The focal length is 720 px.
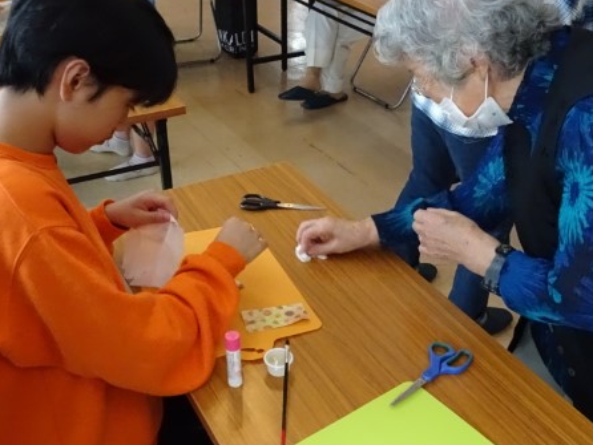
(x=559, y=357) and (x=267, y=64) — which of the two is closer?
(x=559, y=357)

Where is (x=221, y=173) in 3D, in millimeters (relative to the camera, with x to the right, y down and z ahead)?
(-342, -225, 3261)

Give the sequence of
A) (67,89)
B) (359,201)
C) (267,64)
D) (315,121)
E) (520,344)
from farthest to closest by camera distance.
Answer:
(267,64)
(315,121)
(359,201)
(520,344)
(67,89)

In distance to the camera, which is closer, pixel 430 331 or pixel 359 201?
pixel 430 331

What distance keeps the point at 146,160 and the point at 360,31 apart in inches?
47.3

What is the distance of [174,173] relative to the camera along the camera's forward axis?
3320mm

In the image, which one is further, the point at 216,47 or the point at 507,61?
the point at 216,47

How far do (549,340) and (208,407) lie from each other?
0.67m

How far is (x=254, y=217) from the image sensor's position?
4.86 ft

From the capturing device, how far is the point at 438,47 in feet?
3.52

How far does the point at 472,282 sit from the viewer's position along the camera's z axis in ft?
6.84

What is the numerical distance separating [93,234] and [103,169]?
2401 mm

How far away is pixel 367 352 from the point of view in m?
1.13

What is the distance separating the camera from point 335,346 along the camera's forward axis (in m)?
1.14

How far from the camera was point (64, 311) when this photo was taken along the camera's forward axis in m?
0.89

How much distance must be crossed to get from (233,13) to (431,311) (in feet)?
11.6

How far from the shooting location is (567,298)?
104 cm

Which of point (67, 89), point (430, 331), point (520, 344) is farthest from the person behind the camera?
point (520, 344)

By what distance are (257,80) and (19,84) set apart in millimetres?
3467

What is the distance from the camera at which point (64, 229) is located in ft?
2.99

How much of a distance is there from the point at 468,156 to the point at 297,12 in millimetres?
3899

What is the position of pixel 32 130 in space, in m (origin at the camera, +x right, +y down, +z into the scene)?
(-0.36, -0.13, 0.98)

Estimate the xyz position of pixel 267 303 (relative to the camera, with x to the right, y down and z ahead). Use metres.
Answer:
(-0.05, 0.14, 1.24)
